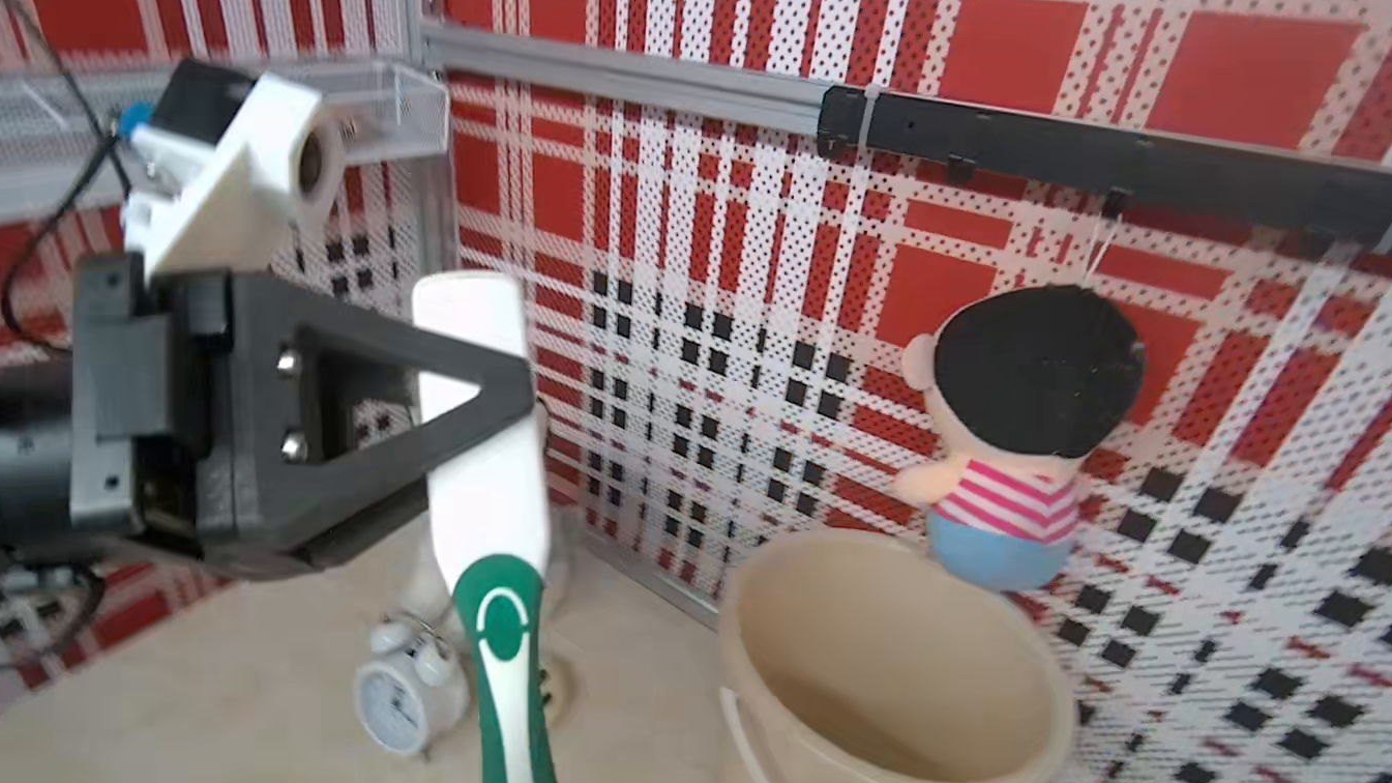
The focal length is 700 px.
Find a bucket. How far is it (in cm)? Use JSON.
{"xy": [899, 698], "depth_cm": 55.1}
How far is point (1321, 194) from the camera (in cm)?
32.7
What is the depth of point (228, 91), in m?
0.215
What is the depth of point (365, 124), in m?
0.602
